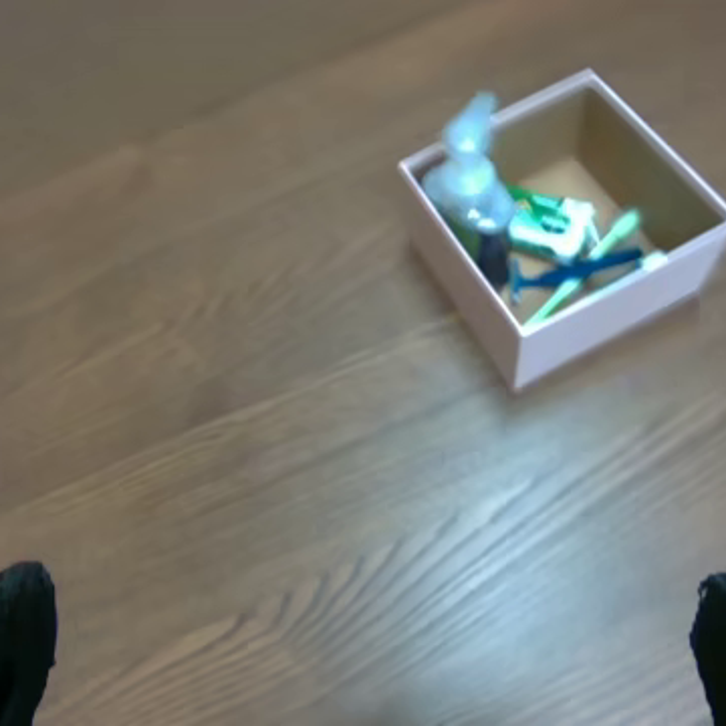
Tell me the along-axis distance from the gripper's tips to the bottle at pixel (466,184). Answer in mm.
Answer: approximately 424 mm
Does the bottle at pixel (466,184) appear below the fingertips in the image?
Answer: no
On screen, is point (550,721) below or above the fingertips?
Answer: below
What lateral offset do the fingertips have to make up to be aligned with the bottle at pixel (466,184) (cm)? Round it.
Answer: right 6 cm
